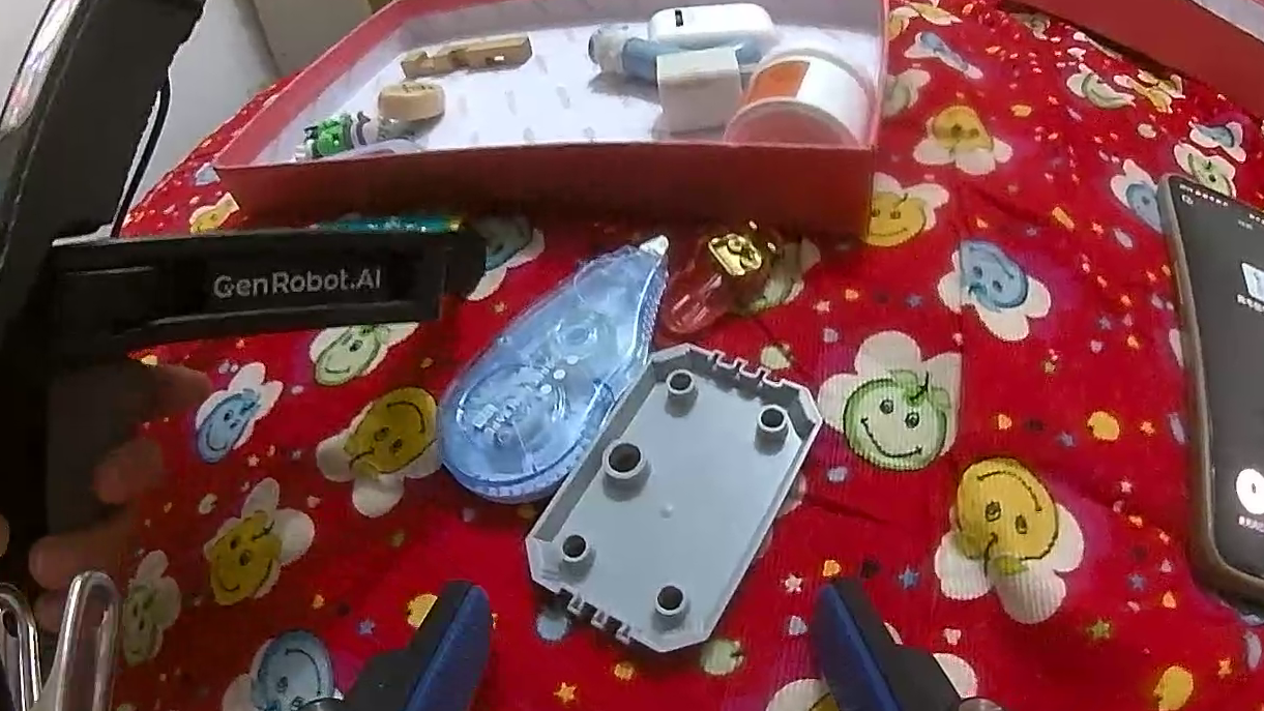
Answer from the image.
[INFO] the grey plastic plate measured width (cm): 4.5
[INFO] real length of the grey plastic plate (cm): 6.9
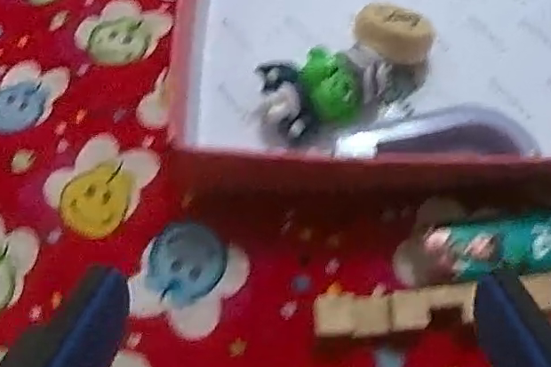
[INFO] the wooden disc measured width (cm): 3.1
